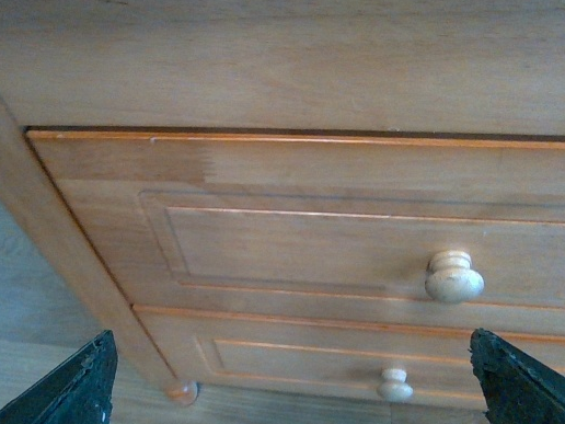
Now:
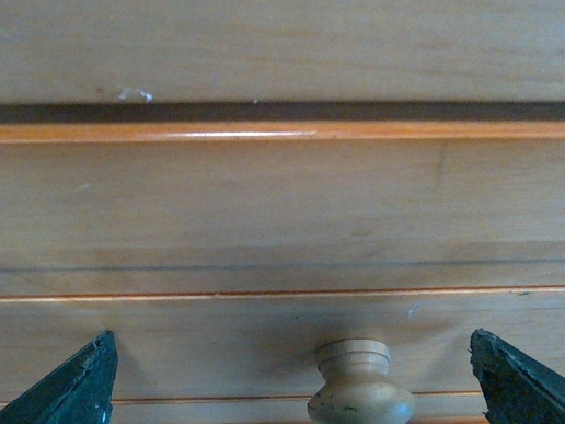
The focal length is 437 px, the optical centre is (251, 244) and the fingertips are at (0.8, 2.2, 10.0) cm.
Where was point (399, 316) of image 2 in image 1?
[478, 235]
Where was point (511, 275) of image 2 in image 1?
[537, 213]
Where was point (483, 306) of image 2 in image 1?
[523, 232]
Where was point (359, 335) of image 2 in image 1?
[454, 247]
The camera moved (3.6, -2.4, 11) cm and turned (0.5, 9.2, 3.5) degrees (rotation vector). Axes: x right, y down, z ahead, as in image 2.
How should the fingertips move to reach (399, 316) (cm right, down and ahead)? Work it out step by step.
In image 1: (478, 235)
Lens distortion: small
Corrected for the turn = (478, 235) rotated by (-0.5, -9.2, -3.5) degrees = (394, 228)
Disparity in y = 228 - 316 = -88 px
Pixels from centre = 228 - 244 = -16 px
Depth = (focal length × move down - pixels from centre × move ahead) / disparity = (437 × (-2.4) - (-16) × 11) / (-88) = (-1048.8 - (-176)) / (-88) = -872.8 / (-88) = 9.9 cm
Right of the camera = (x - centre x) × depth / focal length = (399 - 251) × 9.9 / 437 = 3.4 cm
Down from the camera = (y - centre y) × depth / focal length = (316 - 244) × 9.9 / 437 = 1.6 cm
From the fingertips = (right, down, depth) - fingertips = (3.4, 1.6, 9.9) - (0.8, 2.2, 10.0) = (2.6, -0.6, -0.1) cm
Between the fingers? maybe
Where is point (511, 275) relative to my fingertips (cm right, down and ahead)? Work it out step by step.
In image 1: (537, 213)
Lens distortion: small
Corrected for the turn = (537, 213) rotated by (-0.5, -9.2, -3.5) degrees = (443, 205)
Disparity in y = 205 - 275 = -70 px
Pixels from centre = 205 - 244 = -39 px
Depth = (focal length × move down - pixels from centre × move ahead) / disparity = (437 × (-2.4) - (-39) × 11) / (-70) = (-1048.8 - (-429)) / (-70) = -619.8 / (-70) = 8.9 cm
Right of the camera = (x - centre x) × depth / focal length = (511 - 251) × 8.9 / 437 = 5.3 cm
Down from the camera = (y - centre y) × depth / focal length = (275 - 244) × 8.9 / 437 = 0.6 cm
From the fingertips = (right, down, depth) - fingertips = (5.3, 0.6, 8.9) - (0.8, 2.2, 10.0) = (4.5, -1.6, -1.1) cm
Between the fingers? no
